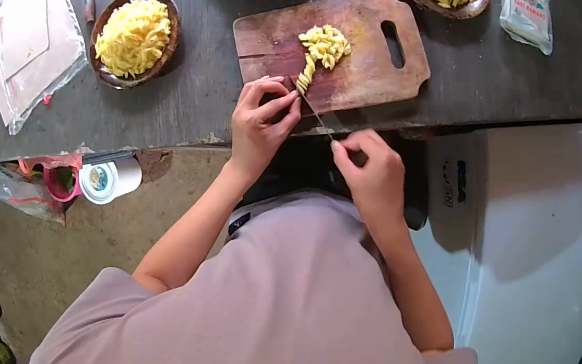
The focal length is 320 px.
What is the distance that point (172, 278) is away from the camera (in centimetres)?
44.0

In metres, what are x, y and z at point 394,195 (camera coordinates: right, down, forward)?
(0.134, 0.020, 0.399)

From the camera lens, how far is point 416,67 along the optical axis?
0.451 meters

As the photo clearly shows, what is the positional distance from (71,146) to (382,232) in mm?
588

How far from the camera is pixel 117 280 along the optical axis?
1.079 ft

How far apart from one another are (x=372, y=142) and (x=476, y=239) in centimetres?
39.9

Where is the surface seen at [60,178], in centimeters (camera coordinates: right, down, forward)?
(-118.0, 0.6, 134.9)

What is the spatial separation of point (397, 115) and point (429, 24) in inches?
6.65

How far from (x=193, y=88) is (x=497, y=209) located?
24.79 inches

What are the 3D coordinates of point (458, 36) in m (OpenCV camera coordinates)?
(0.299, -0.235, 0.455)

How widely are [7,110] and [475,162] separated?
1107 millimetres

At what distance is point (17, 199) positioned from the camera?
43.47 inches

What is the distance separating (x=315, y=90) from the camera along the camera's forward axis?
47.3 centimetres

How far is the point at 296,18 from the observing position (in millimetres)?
461

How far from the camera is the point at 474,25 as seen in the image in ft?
1.469

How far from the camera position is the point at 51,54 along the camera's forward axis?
0.515 m

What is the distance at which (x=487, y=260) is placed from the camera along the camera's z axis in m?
0.578
